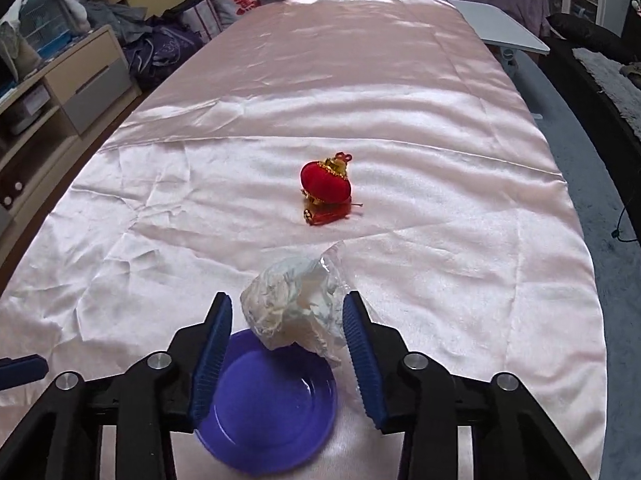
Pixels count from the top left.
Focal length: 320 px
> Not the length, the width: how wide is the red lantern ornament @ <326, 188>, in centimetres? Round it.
3 centimetres.
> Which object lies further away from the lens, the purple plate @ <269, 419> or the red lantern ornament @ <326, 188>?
The red lantern ornament.
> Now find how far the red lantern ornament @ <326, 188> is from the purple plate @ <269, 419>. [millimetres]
146 millimetres.
